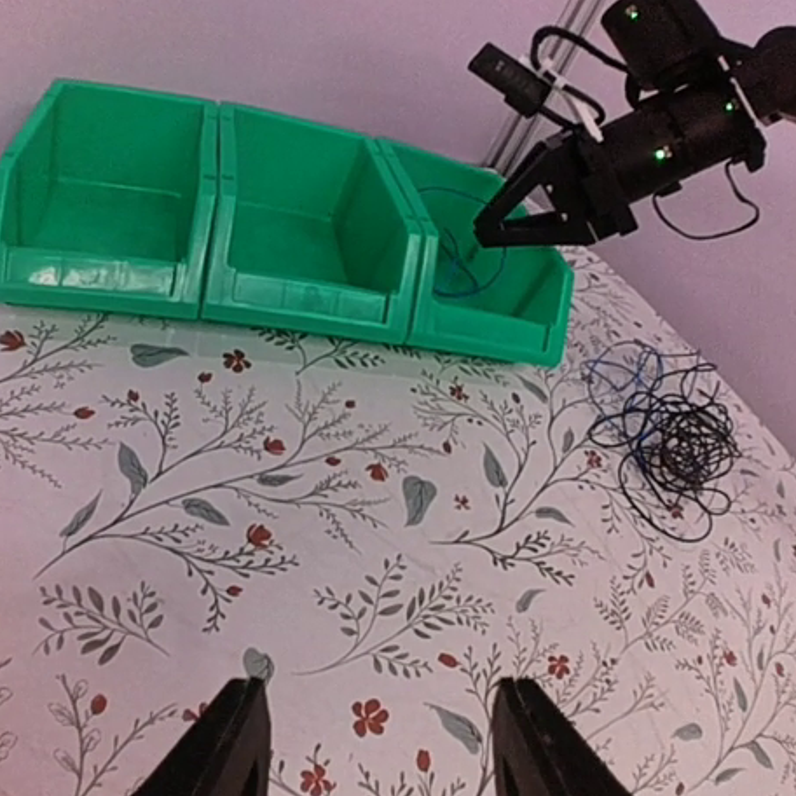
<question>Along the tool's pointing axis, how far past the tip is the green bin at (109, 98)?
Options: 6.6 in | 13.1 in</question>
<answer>13.1 in</answer>
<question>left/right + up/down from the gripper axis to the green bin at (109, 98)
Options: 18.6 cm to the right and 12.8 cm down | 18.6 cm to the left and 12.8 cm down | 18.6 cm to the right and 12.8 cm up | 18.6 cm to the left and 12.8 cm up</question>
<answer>18.6 cm to the left and 12.8 cm up</answer>
